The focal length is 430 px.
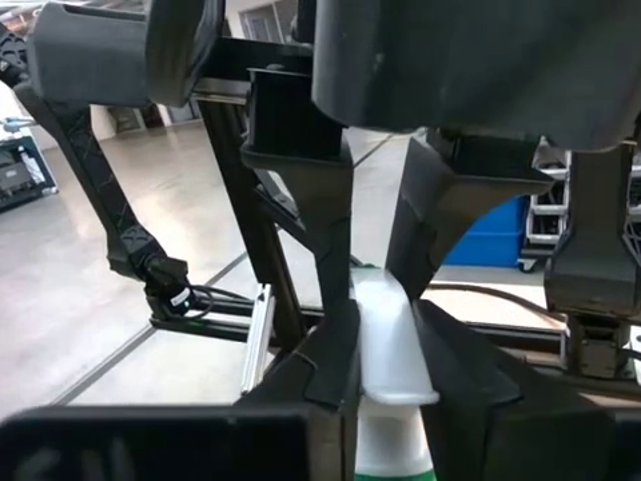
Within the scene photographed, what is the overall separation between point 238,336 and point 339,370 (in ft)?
1.960

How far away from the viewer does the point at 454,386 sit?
0.227 feet

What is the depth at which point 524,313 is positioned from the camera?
0.533m

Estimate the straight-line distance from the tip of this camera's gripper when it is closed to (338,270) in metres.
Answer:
0.036

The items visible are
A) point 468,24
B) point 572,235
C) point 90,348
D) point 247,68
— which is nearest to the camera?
point 468,24

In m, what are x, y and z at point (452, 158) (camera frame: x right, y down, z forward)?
(0.038, -0.023, 0.121)

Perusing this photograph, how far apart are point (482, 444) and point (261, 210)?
0.450m

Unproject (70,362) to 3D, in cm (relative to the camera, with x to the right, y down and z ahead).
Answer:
(-130.8, 64.0, 229.6)

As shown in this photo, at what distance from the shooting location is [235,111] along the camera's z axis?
462 mm

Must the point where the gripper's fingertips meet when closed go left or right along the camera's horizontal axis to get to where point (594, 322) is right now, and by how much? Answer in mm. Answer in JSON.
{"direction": "right", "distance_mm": 242}

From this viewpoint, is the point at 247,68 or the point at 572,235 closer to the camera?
the point at 247,68

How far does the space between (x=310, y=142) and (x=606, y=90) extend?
71 millimetres

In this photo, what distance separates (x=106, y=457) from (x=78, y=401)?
7.642 ft

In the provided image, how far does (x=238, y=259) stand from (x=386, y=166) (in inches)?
68.65

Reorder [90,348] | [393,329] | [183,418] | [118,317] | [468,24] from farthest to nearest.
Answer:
[118,317]
[90,348]
[393,329]
[468,24]
[183,418]

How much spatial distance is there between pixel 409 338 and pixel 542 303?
0.531 metres

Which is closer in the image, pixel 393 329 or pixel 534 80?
pixel 534 80

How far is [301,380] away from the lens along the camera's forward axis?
2.56 inches

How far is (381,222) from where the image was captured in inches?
114.04

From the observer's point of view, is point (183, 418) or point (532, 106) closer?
point (183, 418)

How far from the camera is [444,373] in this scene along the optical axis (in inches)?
2.95

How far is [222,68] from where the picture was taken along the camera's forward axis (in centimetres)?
12.5

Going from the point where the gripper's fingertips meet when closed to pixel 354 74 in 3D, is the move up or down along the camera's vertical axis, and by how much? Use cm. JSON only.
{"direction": "up", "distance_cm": 4.4}

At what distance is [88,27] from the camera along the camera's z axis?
0.103 m

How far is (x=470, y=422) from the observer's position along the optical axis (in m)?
0.063

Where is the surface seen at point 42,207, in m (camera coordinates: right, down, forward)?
(-3.456, -0.406, 5.482)

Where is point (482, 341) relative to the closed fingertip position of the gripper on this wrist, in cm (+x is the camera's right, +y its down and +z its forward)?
(1.5, 0.0, -3.0)
